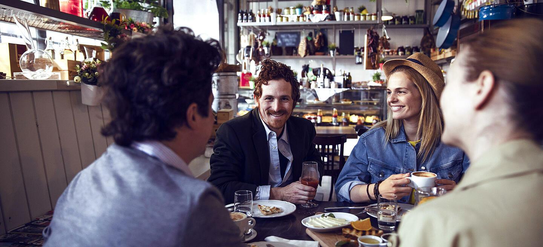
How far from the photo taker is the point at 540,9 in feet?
11.9

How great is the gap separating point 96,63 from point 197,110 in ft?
6.64

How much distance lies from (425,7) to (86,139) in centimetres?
819

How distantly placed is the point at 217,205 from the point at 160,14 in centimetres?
354

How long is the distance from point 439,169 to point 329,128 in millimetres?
3174

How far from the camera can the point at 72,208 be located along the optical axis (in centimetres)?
91

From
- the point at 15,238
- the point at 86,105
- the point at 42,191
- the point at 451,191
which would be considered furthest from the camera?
the point at 86,105

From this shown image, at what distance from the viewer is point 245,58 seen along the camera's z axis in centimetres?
630

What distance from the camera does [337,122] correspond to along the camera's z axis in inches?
243

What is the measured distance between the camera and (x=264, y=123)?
2.34 metres

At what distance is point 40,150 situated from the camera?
2229 millimetres

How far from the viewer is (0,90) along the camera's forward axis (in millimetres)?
1939

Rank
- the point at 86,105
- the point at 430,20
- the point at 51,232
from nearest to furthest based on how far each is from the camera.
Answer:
the point at 51,232
the point at 86,105
the point at 430,20

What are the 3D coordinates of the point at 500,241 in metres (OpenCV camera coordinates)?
(0.40, 0.21, 0.66)

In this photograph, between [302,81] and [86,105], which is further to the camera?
[302,81]

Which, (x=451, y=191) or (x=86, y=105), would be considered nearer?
(x=451, y=191)

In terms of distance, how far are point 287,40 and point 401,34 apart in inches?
106

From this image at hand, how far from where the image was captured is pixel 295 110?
623 cm

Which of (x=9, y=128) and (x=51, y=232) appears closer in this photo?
(x=51, y=232)

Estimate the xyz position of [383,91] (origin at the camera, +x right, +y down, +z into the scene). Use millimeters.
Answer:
(1703, -489, 5707)

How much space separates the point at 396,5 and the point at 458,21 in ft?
10.5

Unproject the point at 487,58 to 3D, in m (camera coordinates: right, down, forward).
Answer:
(0.44, -0.13, 0.77)

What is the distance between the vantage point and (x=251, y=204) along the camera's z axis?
164 cm
